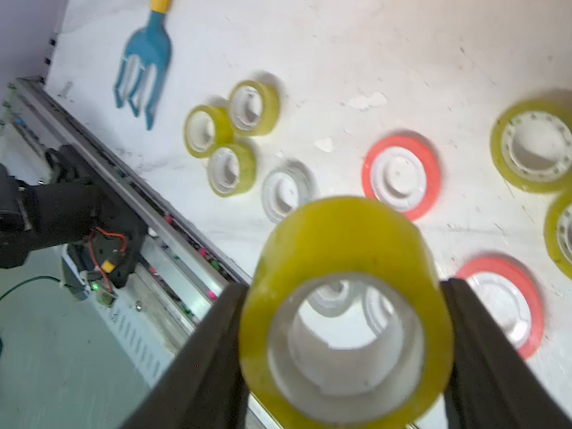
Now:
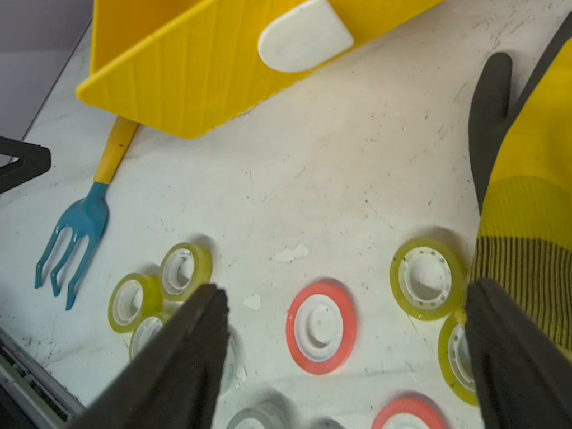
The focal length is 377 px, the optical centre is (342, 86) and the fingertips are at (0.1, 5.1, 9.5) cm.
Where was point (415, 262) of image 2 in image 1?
[523, 126]
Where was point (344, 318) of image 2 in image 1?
[427, 173]
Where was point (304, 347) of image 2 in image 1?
[381, 195]
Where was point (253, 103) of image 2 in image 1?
out of view
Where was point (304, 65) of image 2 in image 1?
out of view
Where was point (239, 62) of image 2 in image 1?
out of view
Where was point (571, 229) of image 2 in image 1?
out of view
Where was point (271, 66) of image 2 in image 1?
out of view
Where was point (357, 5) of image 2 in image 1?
out of view
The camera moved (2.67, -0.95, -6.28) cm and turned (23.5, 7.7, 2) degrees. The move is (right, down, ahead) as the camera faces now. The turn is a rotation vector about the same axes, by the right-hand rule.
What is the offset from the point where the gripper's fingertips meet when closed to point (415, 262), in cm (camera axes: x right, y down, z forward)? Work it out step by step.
Match in image 1: (523, 126)
Lens distortion: small
Without the rotation = (523, 126) rotated by (-23.5, -7.7, -2) degrees = (487, 286)
Parallax in x = 487 − 415 = 72 px
Pixels from centre = 487 − 342 = 145 px
Depth = (focal length × move right − pixels from centre × move ahead) ÷ parallax = (377 × 2.67 − 145 × (-6.28)) ÷ 72 = (1006.59 − (-910.6)) ÷ 72 = 1917.19 ÷ 72 = 26.6 cm
Right of the camera ≈ 5.2 cm
Down from the camera ≈ 11.6 cm
From the fingertips = (right, down, depth) − fingertips = (5.2, 11.6, 26.6) − (0.1, 5.1, 9.5) = (5.1, 6.5, 17.1) cm
Between the fingers? no
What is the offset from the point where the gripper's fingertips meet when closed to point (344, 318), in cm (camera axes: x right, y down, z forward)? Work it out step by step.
Match in image 1: (427, 173)
Lens distortion: small
Without the rotation = (427, 173) rotated by (-23.5, -7.7, -2) degrees = (393, 357)
Parallax in x = 393 − 344 = 49 px
Pixels from centre = 393 − 342 = 51 px
Depth = (focal length × move right − pixels from centre × move ahead) ÷ parallax = (377 × 2.67 − 51 × (-6.28)) ÷ 49 = (1006.59 − (-320.28)) ÷ 49 = 1326.87 ÷ 49 = 27.1 cm
Right of the camera ≈ 0.2 cm
Down from the camera ≈ 15.6 cm
From the fingertips = (right, down, depth) − fingertips = (0.2, 15.6, 27.1) − (0.1, 5.1, 9.5) = (0.1, 10.5, 17.6) cm
Between the fingers? no
